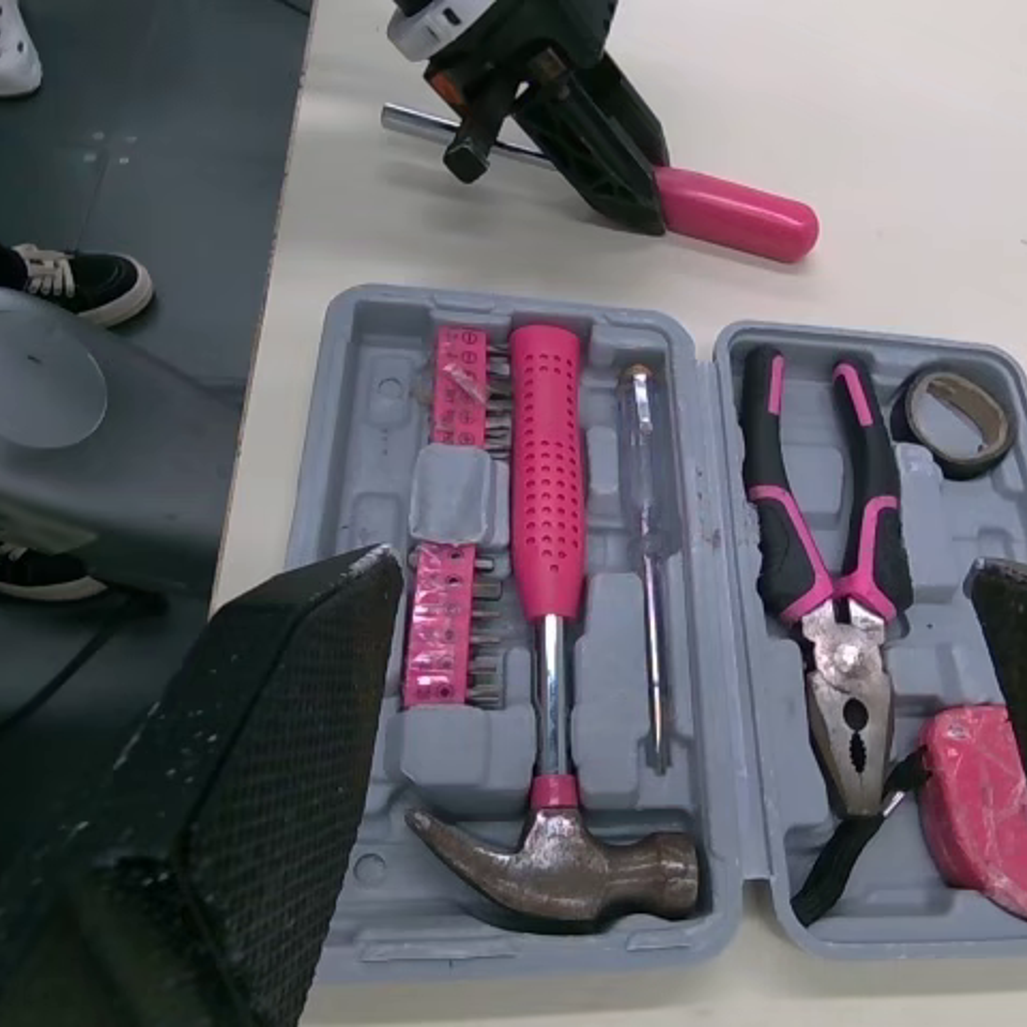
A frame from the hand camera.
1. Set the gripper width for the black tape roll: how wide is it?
Around 4.3 centimeters.
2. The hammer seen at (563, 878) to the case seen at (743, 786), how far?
Around 5.3 centimeters.
